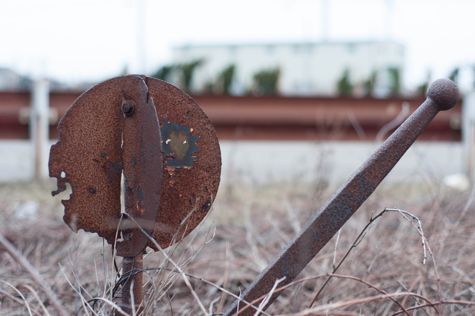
Could you tell me the width of the rusty metal disc?
11.8 inches

Tell me the width of the vertical metal post @ (40, 126) in the real world.
6.9 inches

What width must the gripper clear to close on the ball-shaped lever end?
1.9 inches

The vertical metal post @ (40, 126): how long?
35.8 inches

what is distance of the rusty metal disc to the camera
32.4 inches

